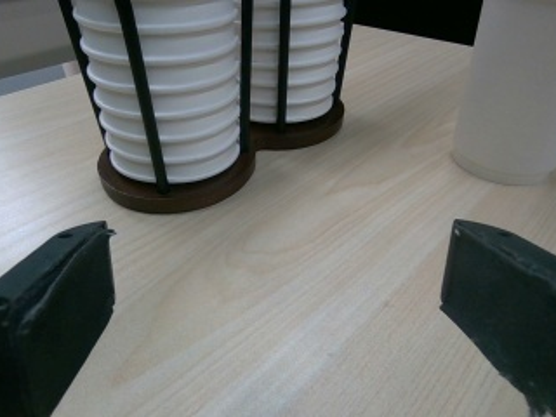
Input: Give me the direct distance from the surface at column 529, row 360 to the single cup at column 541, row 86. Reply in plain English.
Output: The distance from the surface at column 529, row 360 to the single cup at column 541, row 86 is 0.193 metres.
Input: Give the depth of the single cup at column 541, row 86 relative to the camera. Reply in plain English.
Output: From the viewpoint of this photo, the single cup at column 541, row 86 is 0.212 metres away.
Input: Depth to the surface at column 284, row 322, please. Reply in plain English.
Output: The surface at column 284, row 322 is at a depth of 0.167 metres.
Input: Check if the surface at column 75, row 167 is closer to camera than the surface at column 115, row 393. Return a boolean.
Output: false
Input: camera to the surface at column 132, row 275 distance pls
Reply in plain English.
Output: In camera coordinates, the surface at column 132, row 275 has a depth of 0.183 metres.
